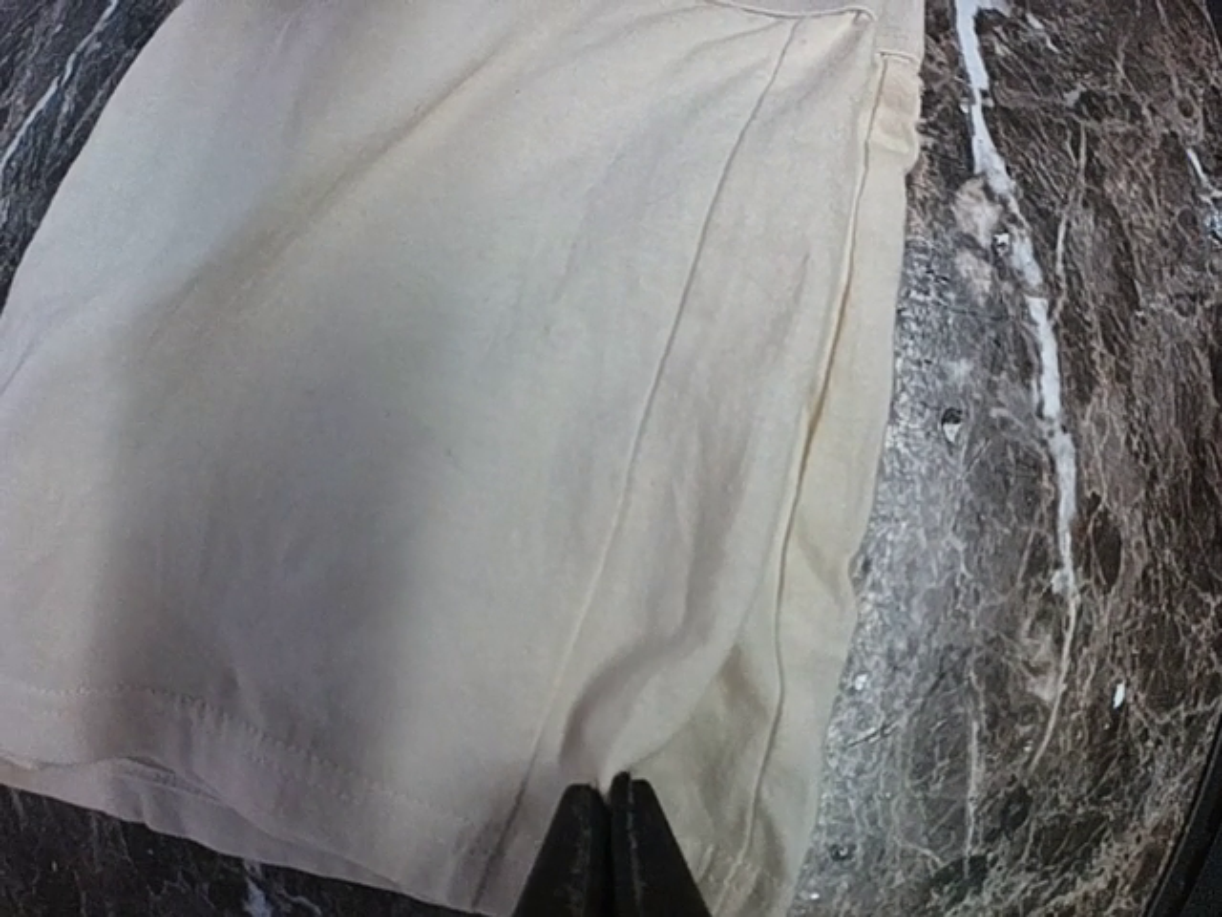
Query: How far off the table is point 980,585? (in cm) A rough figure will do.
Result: 0 cm
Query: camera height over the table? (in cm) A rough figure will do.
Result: 11 cm
